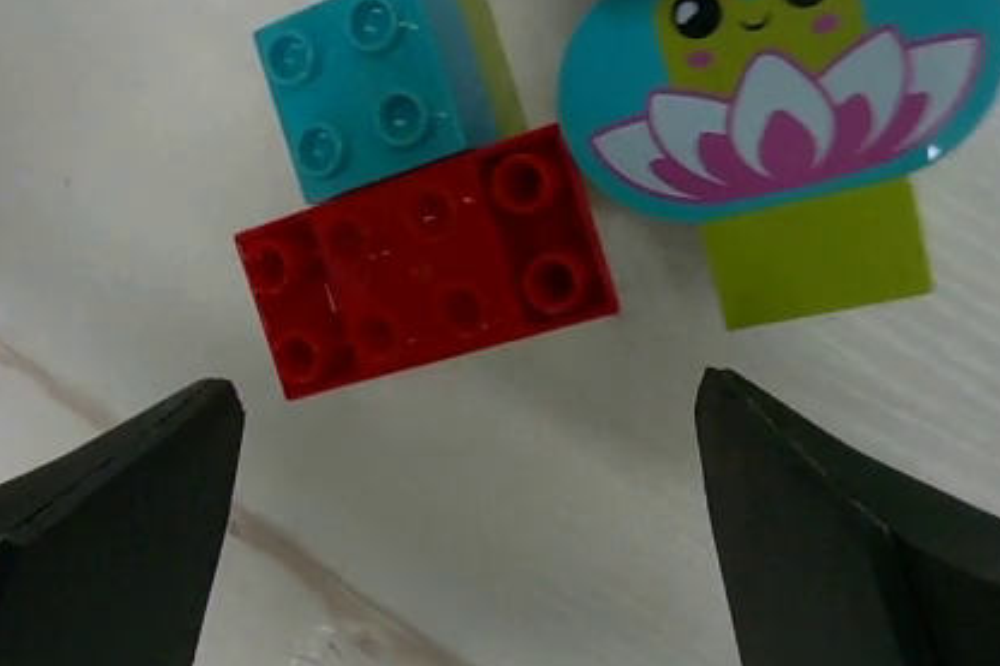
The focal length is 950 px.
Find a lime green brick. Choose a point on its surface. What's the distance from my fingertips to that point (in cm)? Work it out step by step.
Where the fingertips would meet: pixel (466, 394), depth: about 14.9 cm
Lime green brick: pixel (844, 251), depth: about 14.1 cm
Forward = object depth - fingertip depth = 14.1 - 14.9 = -0.8 cm
Right of the fingertips: about 5.7 cm
Down from the fingertips: about -2.2 cm
Total distance = sqrt(forward^2 + right^2 + down^2) = sqrt((-0.8)^2 + 5.7^2 + (-2.2)^2) = 6.2 cm
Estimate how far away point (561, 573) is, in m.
0.199
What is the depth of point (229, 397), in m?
0.146
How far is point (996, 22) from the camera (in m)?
0.125
